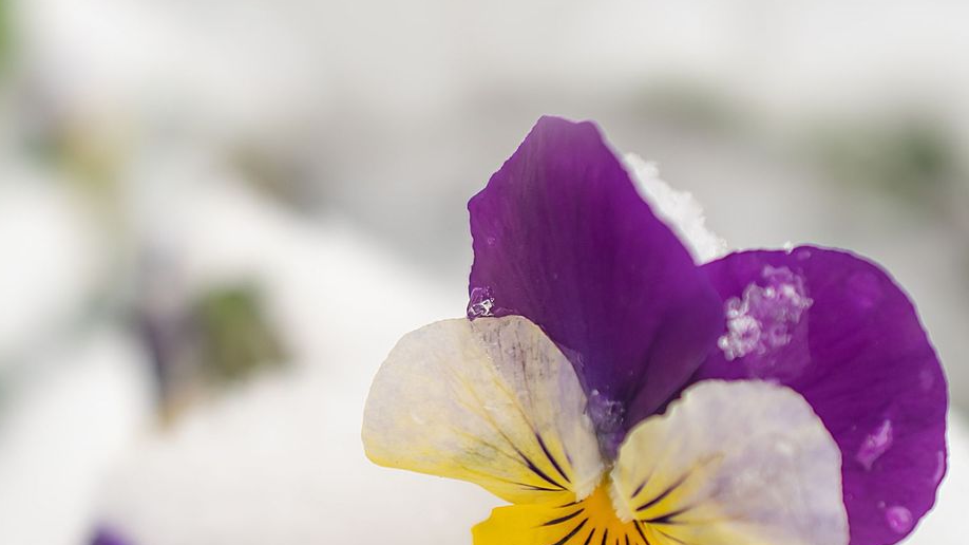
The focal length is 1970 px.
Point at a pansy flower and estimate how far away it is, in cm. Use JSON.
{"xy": [651, 432], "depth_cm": 12.6}
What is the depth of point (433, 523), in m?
0.172
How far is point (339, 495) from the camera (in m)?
0.186
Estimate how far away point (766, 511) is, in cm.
12.2
